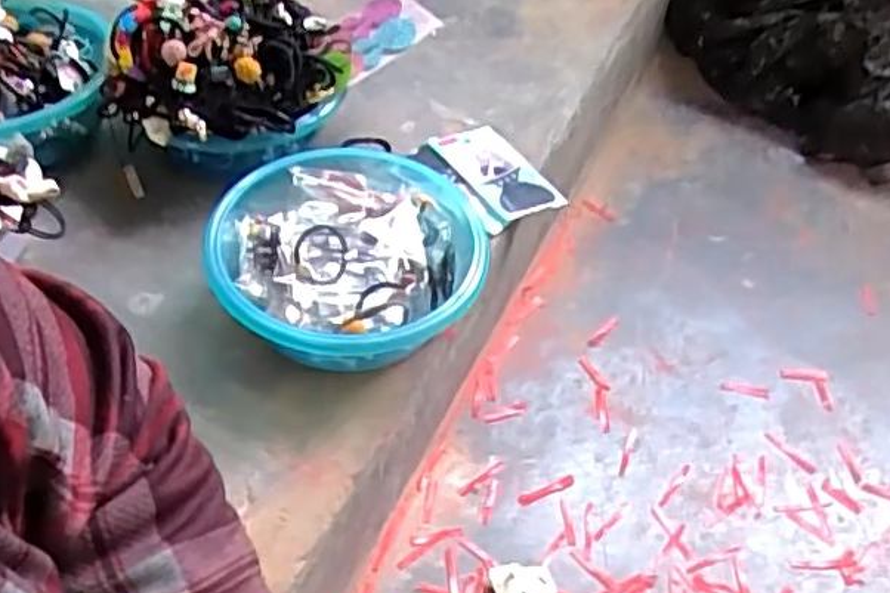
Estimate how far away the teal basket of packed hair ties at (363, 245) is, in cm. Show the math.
Endpoints: (202, 259), (490, 259)
Real size ≈ 24.5 cm
Apparent size = 490 - 202 = 288 px
Focal length ≈ 880 px
Depth = focal length · real size / apparent size = 880 · 24.5 / 288 = 74.9 cm
